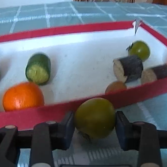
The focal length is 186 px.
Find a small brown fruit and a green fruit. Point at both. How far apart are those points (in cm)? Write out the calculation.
Small brown fruit: pixel (115, 86), depth ≈ 20.8 cm
Green fruit: pixel (94, 117), depth ≈ 13.4 cm
Offset in the image plane ≈ 2.8 cm
Depth offset = 20.8 − 13.4 = 7.4 cm
Straight-line distance = √(offset in the image plane² + depth offset²) = √(2.8² + 7.4²) = 7.9 cm
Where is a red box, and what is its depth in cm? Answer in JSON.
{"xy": [56, 115], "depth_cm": 17.4}
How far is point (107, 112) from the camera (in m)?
0.137
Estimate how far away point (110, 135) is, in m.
0.180
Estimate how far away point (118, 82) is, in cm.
21.2
